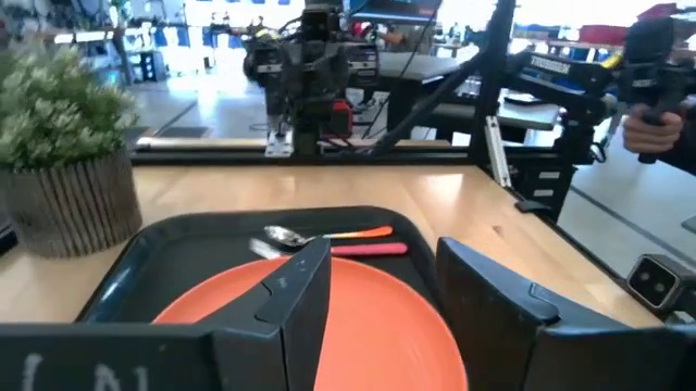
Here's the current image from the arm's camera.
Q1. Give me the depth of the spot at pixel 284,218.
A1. roughly 19.6 inches

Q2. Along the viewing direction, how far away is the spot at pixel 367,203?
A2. roughly 22.7 inches

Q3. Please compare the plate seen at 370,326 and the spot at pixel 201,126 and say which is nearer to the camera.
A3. the plate seen at 370,326

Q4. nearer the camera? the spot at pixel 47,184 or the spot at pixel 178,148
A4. the spot at pixel 47,184

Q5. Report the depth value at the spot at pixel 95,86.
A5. roughly 15.1 inches

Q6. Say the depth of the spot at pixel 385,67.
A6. roughly 39.8 inches

